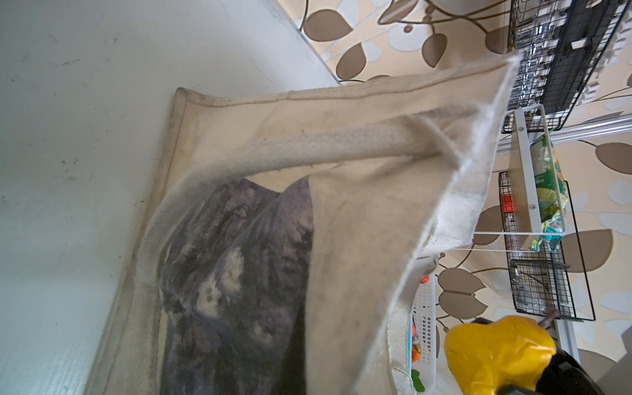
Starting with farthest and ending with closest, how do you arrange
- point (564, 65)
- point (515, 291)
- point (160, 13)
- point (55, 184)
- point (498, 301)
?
1. point (498, 301)
2. point (515, 291)
3. point (564, 65)
4. point (160, 13)
5. point (55, 184)

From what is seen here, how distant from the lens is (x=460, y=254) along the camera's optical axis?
769 mm

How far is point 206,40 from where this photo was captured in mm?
293

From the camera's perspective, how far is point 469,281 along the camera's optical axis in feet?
2.409

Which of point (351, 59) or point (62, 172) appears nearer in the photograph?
point (62, 172)

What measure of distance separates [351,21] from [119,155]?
1.530 ft

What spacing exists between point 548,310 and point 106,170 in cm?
94.2

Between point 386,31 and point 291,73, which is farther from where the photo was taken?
point 386,31

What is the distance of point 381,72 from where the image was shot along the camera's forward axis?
55.8 cm

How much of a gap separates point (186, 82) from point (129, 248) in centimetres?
18.7

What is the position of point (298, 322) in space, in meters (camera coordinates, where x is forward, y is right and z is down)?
(0.083, -0.007, 0.044)

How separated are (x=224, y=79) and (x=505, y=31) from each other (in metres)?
0.546

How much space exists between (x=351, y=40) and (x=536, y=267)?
2.413 ft

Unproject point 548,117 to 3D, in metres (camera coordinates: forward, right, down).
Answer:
(0.404, 0.429, -0.139)

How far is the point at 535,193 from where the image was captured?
0.342 metres

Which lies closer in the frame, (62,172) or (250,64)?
(62,172)

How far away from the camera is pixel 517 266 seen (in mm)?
607

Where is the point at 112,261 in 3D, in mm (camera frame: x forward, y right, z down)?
(201, -187, 55)

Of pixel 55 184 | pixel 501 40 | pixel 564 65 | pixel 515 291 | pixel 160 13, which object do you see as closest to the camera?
pixel 55 184

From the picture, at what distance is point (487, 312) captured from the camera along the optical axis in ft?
2.245

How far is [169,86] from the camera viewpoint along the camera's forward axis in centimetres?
25.1

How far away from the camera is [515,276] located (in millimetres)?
606

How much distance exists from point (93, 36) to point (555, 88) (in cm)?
61.0
